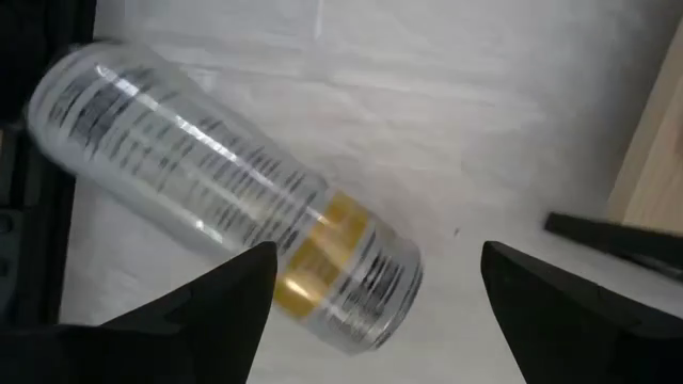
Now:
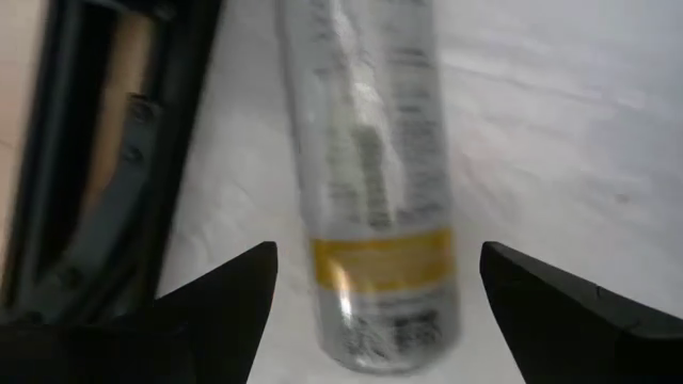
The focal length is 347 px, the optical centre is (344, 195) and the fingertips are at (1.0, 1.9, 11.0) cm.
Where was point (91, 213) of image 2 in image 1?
out of view
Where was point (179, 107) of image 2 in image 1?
[43, 207]
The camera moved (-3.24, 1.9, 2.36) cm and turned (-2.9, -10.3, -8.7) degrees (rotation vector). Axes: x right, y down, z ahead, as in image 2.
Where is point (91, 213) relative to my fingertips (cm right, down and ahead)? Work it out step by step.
Match in image 1: out of view, so can't triangulate
Depth by eye ≈ 15.8 cm
Right of the camera ≈ -11.7 cm
Down from the camera ≈ 0.8 cm
From the fingertips = (right, down, depth) − fingertips = (-11.7, 0.8, 15.8) − (1.0, 1.9, 11.0) = (-12.7, -1.1, 4.8) cm
Between the fingers? no
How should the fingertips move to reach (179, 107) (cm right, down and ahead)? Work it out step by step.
Match in image 1: (43, 207)
Lens distortion: small
With the camera's turn undone = (43, 207) rotated by (2.9, 10.3, 8.7) degrees = (140, 153)
Shift in y = 153 − 107 = 46 px
Pixels from centre = 153 − 195 = -42 px
Depth = (focal length × move down − pixels from centre × move ahead) ÷ shift = (347 × 1.9 − (-42) × 2.36) ÷ 46 = (659.3 − (-99.12)) ÷ 46 = 758.42 ÷ 46 = 16.5 cm
Right of the camera = (x − centre x) × depth ÷ focal length = (179 − 344) × 16.5 ÷ 347 = -7.8 cm
Down from the camera = (y − centre y) × depth ÷ focal length = (107 − 195) × 16.5 ÷ 347 = -4.2 cm
From the fingertips = (right, down, depth) − fingertips = (-7.8, -4.2, 16.5) − (1.0, 1.9, 11.0) = (-8.8, -6.1, 5.5) cm
Between the fingers? no
